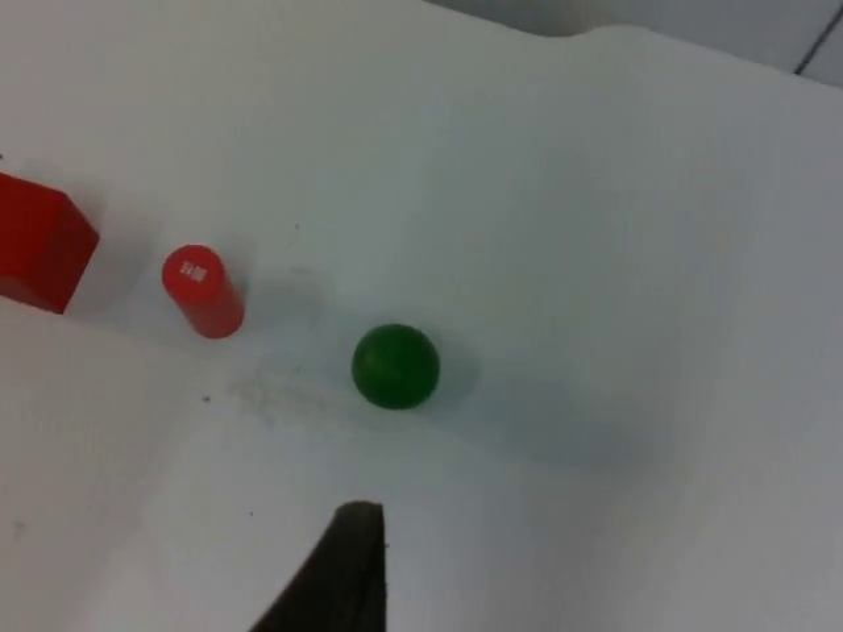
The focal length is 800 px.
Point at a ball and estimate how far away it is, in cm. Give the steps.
Position in the image: (395, 368)
Opposite edges: (352, 366), (439, 366)
Size in the image = 439 - 352 = 87 px
Physical size ≈ 4.3 cm
Depth = focal length · physical size / size in the image = 800 · 4.3 / 87 = 39.5 cm
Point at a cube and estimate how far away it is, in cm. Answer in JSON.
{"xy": [40, 244], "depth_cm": 38.7}
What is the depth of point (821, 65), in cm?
49.1
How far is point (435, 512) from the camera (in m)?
0.404
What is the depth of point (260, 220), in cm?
45.2
